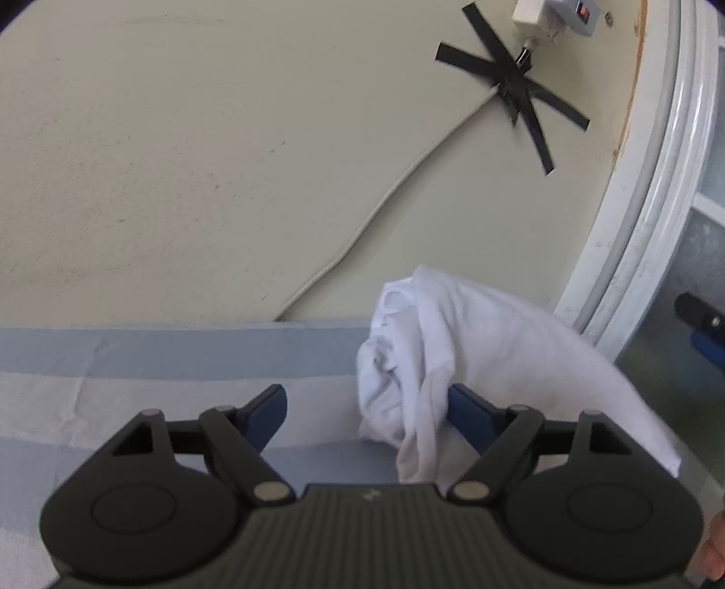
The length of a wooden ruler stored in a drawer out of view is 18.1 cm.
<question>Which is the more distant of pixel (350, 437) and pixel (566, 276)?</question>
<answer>pixel (566, 276)</answer>
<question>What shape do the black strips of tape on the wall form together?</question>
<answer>The black strips form a rough star shape.</answer>
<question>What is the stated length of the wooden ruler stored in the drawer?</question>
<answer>It is 18.1 cm.</answer>
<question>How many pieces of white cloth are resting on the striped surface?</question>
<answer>There is one piece of white cloth on the striped surface.</answer>
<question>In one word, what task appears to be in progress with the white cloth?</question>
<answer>Folding</answer>
